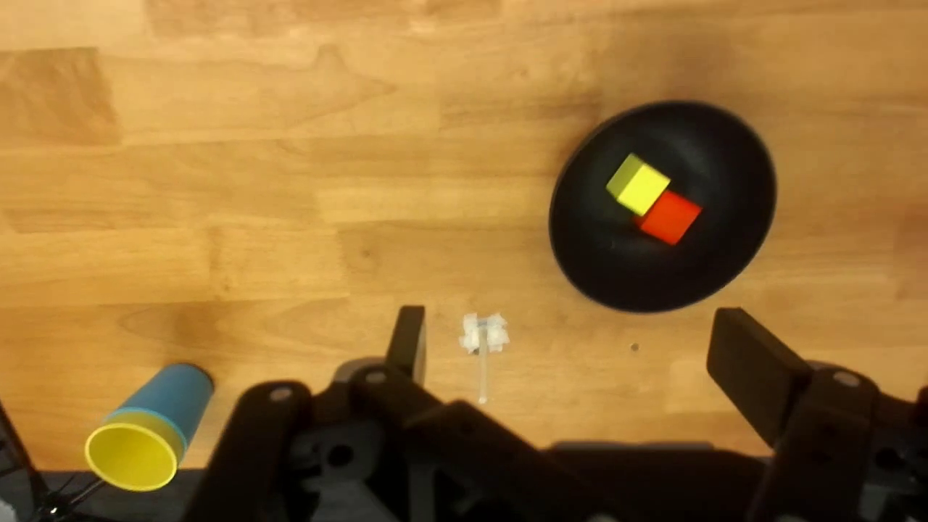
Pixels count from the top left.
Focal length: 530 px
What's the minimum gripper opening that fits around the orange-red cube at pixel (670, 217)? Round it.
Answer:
About 0.04 meters
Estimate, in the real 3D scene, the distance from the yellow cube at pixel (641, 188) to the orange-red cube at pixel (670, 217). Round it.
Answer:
About 0.04 meters
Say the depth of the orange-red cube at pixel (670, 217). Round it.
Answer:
About 0.44 meters
